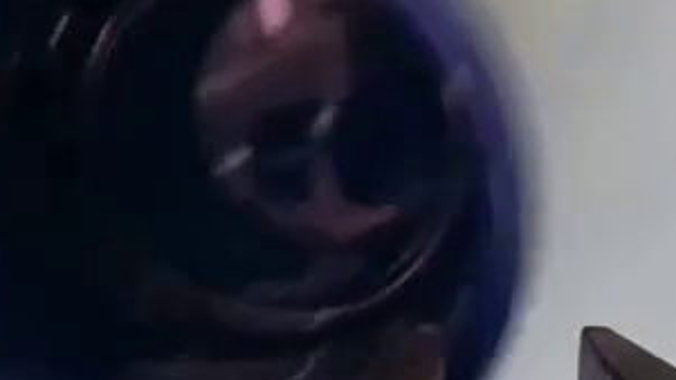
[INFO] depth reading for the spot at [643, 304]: 17.9 centimetres
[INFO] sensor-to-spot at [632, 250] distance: 17.7 centimetres
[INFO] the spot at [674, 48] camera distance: 16.6 centimetres
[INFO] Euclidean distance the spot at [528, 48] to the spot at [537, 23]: 0.6 centimetres
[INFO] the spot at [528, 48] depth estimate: 17.1 centimetres
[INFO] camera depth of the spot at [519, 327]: 18.5 centimetres
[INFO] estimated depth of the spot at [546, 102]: 17.3 centimetres
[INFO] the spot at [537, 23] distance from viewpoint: 16.9 centimetres
